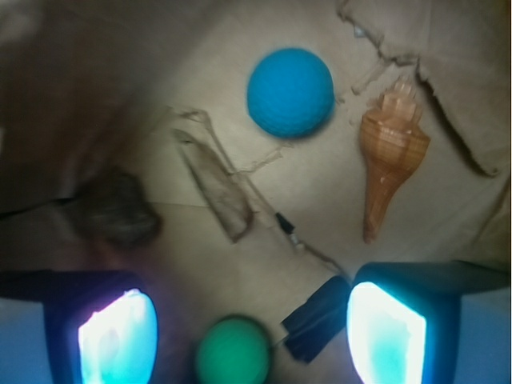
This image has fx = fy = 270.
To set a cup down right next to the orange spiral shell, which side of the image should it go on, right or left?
Right.
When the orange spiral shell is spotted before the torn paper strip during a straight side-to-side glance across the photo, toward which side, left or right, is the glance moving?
Left.
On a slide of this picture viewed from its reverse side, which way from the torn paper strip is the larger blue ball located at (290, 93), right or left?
Left.
